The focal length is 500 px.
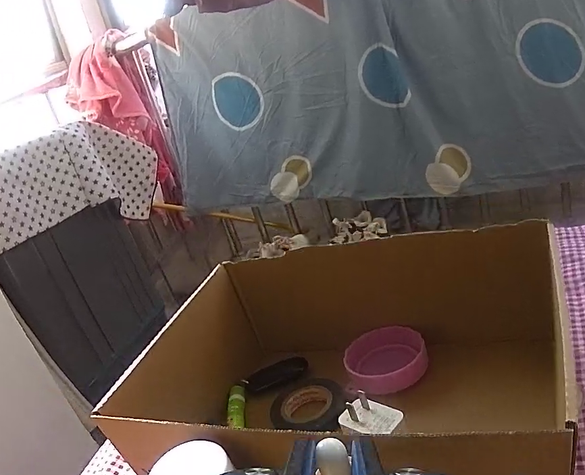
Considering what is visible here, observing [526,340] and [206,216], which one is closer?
[526,340]

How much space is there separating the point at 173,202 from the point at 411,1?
116.7 cm

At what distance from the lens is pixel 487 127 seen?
1442mm

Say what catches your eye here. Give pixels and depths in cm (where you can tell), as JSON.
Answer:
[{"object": "pink bowl", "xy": [385, 357]}, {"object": "tape roll", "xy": [308, 401], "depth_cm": 40.4}]

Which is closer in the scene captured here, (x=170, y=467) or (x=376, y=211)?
(x=170, y=467)

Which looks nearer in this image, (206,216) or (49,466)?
(49,466)

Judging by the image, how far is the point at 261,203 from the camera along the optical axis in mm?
1880

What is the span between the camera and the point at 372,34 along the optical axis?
1455 mm

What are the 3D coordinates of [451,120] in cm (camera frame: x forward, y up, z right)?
(147.6, 37.2, 47.7)

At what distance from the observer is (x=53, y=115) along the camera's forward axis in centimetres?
183.7

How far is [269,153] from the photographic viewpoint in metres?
1.77

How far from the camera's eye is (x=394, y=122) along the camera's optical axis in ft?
5.07

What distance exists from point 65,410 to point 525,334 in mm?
1059

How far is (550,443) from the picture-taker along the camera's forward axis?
181 mm

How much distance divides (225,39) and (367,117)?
55.9 centimetres

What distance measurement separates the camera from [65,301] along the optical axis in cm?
120.5

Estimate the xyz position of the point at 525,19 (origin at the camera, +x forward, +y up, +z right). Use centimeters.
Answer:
(125.5, 66.1, 64.3)

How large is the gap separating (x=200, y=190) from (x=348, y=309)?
1.55m
